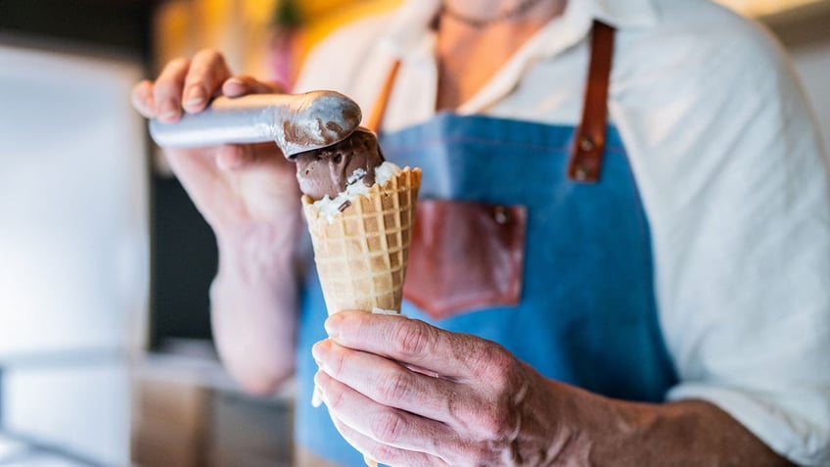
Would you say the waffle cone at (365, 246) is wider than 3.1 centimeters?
yes
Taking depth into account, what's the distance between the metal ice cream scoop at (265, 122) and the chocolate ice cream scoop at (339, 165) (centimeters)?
around 5.0 centimeters
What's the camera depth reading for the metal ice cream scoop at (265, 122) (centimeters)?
around 60.9 centimeters
